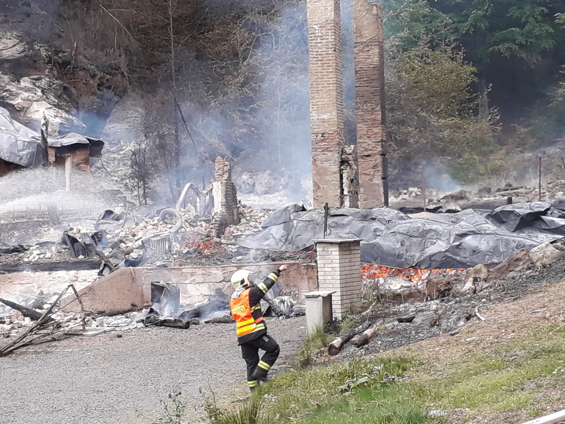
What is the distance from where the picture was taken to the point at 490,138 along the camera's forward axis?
36.3 m

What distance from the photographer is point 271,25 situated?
40.3m

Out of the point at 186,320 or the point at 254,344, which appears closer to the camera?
the point at 254,344

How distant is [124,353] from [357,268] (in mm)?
3885

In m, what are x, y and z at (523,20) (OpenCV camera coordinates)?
(10.47, -8.38, 43.71)

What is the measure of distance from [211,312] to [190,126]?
22786 mm

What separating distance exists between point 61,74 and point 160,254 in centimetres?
1994

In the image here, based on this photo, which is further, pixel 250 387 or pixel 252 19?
pixel 252 19

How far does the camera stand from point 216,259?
68.5 feet

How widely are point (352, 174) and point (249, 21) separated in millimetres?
18706

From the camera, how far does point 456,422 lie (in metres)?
6.56

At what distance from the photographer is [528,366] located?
8.01m

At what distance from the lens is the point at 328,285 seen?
14567mm

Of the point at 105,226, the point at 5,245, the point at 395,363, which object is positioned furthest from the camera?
the point at 105,226

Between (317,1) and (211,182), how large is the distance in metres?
14.5

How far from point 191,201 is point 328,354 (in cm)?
2457

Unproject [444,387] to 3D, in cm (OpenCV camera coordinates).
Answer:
(127, 138, 802)

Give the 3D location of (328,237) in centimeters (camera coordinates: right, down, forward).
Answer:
(68, 38, 1501)

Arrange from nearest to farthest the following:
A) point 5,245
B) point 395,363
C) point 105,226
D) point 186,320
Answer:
point 395,363 → point 186,320 → point 5,245 → point 105,226

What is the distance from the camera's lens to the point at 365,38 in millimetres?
25478

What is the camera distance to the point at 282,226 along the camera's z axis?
77.2ft

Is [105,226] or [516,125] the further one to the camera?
[516,125]

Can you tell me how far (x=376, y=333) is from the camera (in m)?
12.4
